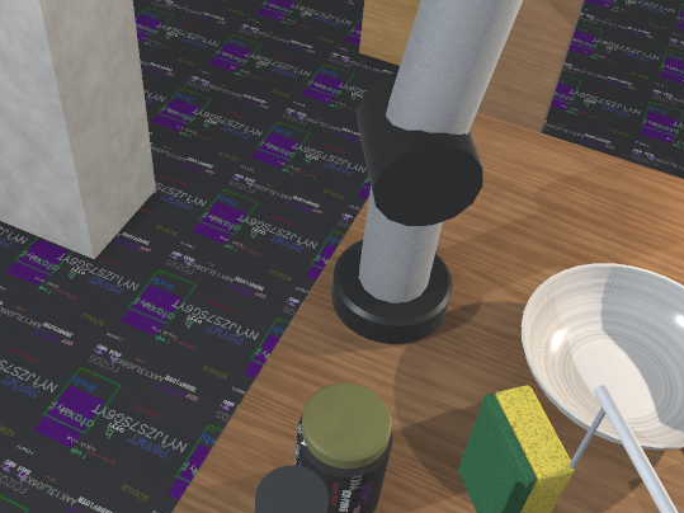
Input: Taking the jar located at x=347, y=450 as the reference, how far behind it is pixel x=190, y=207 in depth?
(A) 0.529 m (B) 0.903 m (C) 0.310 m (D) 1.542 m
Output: (D)
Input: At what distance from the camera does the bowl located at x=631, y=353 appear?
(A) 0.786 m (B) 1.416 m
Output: (A)
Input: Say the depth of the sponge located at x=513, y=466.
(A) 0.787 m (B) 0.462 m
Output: (B)
